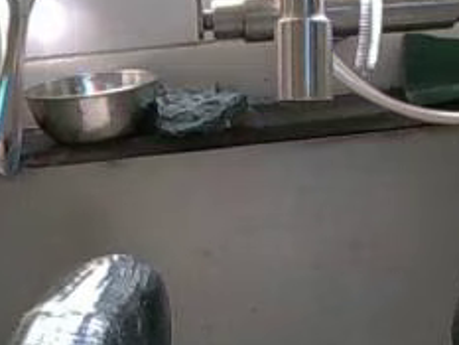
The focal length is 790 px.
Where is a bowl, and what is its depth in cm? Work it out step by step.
Location: (95, 105)
Endpoints: (32, 114), (155, 100)
Apparent size = √((155 − 32)² + (114 − 100)²) = 124 px
Actual size ≈ 7.6 cm
Depth = focal length × actual size / apparent size = 790 × 7.6 / 124 = 48.4 cm
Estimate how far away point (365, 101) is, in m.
0.507
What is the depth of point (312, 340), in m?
0.551
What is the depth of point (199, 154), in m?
0.497
